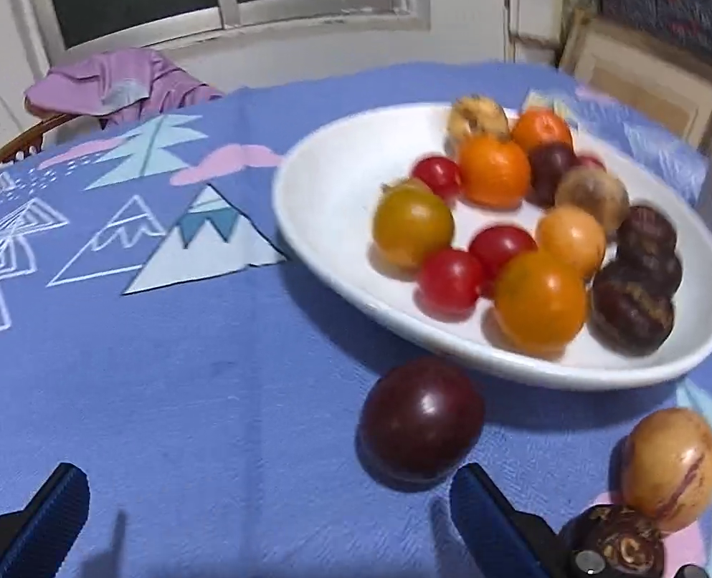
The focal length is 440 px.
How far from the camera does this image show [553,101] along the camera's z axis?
42.8cm

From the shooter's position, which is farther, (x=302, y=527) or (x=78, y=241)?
(x=78, y=241)

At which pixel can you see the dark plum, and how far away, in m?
(421, 418), 0.120 m

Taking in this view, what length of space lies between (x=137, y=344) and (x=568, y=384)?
0.178 metres

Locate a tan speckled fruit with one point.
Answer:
(670, 458)

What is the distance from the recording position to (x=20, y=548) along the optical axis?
0.055m

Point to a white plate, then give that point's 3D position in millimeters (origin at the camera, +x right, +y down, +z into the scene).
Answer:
(332, 196), at (-12, -51, 240)

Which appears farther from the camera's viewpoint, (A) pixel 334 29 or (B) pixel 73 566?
(A) pixel 334 29

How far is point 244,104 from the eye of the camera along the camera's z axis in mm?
403

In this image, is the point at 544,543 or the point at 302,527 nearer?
the point at 544,543

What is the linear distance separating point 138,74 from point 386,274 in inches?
34.75

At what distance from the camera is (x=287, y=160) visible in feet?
0.749

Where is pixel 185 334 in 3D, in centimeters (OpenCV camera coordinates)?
(-7.7, 2.0, 18.8)

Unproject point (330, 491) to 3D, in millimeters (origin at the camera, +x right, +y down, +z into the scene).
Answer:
(-7, 66, 135)

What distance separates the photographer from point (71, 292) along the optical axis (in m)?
0.213

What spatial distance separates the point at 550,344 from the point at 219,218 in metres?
0.198

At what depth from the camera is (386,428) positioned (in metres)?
0.122

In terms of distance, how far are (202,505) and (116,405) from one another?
0.202 feet

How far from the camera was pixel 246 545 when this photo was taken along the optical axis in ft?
0.390

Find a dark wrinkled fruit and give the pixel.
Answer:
(622, 543)

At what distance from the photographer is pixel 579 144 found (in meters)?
0.289
